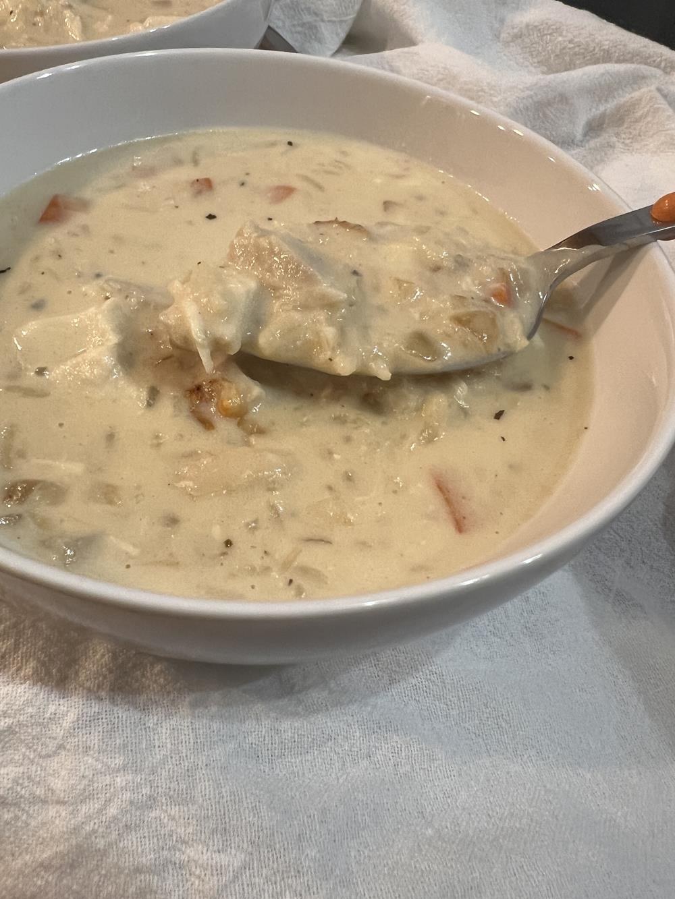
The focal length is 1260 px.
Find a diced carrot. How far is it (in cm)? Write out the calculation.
Position in the image: (450, 502)
Edge pixels: (435, 472), (464, 532)
Size in pixels = √((464 - 435)² + (532 - 472)²) = 67 px
Physical size ≈ 1.3 cm
Distance = focal length × physical size / size in pixels = 1260 × 1.3 / 67 = 24.4 cm
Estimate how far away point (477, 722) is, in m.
0.240
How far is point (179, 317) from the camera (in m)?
0.253
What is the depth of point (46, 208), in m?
0.304
